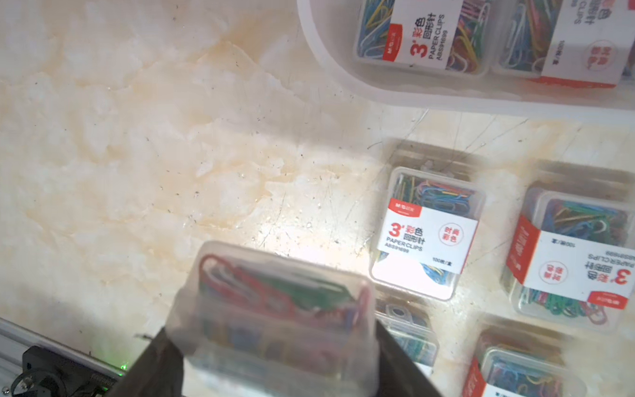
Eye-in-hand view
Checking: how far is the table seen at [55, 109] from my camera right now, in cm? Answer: 24 cm
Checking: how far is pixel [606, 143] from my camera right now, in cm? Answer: 21 cm
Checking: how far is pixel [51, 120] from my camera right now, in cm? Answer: 24 cm
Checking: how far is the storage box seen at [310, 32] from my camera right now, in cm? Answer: 14 cm
